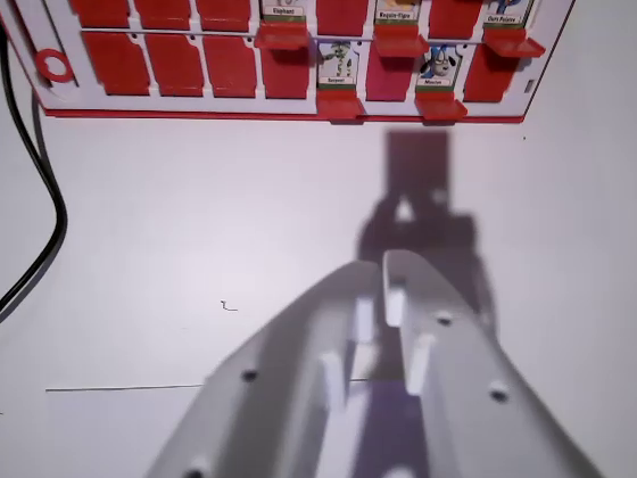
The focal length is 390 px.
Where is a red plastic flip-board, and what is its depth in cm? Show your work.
Location: (178, 60)
Endpoints: (13, 43), (555, 43)
Size in pixels = 555 − 13 = 542 px
Actual size ≈ 30.4 cm
Distance = focal length × actual size ÷ size in pixels = 390 × 30.4 ÷ 542 = 21.9 cm
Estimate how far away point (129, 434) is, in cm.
25.0
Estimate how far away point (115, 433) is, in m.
0.250
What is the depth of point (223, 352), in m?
0.257
